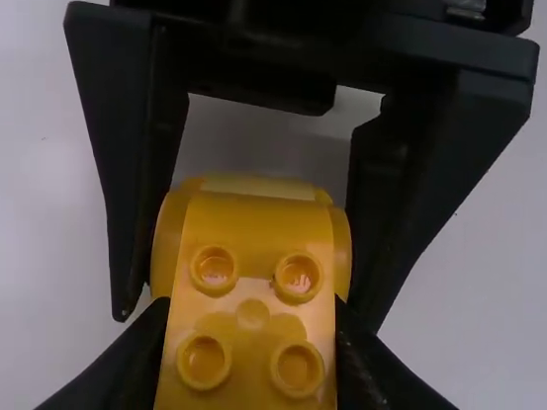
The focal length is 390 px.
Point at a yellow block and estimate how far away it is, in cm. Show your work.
Position in the image: (252, 262)
Endpoints: (152, 292), (347, 292)
Span in the image = 347 - 152 = 195 px
Real span ≈ 4.4 cm
Distance = focal length · real span / span in the image = 390 · 4.4 / 195 = 8.8 cm
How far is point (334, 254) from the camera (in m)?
0.086
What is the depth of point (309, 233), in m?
0.086
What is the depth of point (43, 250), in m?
0.132
